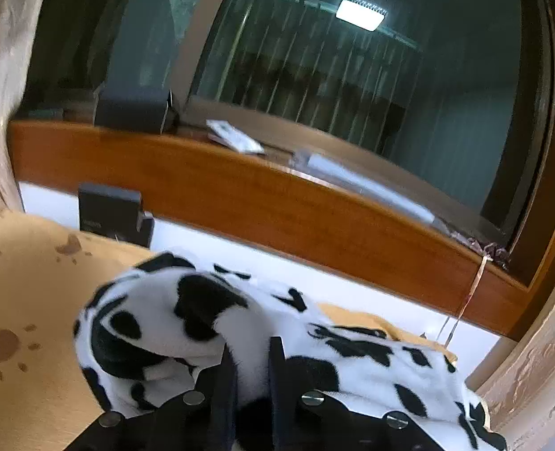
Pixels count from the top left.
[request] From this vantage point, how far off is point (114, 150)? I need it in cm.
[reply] 32.9 cm
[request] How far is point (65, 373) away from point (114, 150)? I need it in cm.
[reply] 29.4 cm
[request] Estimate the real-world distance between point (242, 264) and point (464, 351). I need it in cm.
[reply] 49.6 cm
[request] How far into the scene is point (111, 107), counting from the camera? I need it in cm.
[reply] 31.0 cm
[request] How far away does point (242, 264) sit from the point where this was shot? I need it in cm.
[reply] 38.4 cm
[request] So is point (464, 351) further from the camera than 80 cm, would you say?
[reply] no
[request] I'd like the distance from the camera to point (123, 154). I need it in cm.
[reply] 33.2 cm
